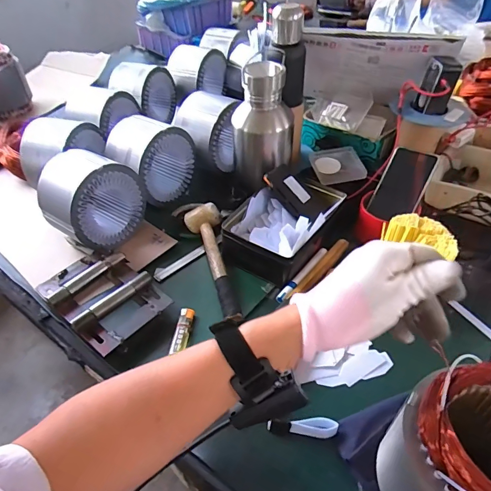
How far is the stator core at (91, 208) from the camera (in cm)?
69.8
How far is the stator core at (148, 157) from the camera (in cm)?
77.8
